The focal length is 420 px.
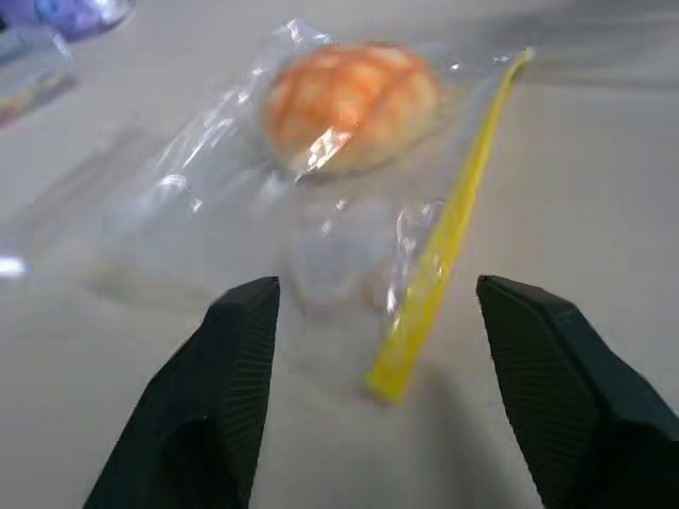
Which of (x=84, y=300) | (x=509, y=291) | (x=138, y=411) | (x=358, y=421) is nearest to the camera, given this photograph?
(x=138, y=411)

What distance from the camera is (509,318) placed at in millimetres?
86

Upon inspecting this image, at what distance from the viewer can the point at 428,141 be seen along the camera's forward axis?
19.6 cm

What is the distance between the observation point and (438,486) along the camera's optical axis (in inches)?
4.07

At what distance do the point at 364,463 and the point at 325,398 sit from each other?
22 mm

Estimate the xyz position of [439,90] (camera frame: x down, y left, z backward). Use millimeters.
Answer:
(-90, -55, -224)

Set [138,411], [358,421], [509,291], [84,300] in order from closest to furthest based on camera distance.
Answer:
[138,411]
[509,291]
[358,421]
[84,300]

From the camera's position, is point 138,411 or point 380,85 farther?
point 380,85

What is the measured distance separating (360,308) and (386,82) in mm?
120

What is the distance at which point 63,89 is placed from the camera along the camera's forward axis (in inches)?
15.90

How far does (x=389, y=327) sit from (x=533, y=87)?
15.9 centimetres

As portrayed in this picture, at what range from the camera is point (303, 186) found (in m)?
0.202

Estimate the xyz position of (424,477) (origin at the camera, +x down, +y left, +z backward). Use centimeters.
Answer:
(5.5, -2.2, -10.6)

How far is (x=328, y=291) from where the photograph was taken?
0.147 meters

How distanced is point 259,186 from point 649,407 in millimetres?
179

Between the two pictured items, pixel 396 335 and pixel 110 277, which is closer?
pixel 396 335

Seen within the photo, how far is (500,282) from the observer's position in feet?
0.311

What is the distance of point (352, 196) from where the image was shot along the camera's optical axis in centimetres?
18.8

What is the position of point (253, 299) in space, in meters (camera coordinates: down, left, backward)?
(0.008, 0.016, -0.082)

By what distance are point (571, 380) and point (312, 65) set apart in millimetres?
195

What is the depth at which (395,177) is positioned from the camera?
184 millimetres

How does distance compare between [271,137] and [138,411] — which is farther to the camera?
[271,137]
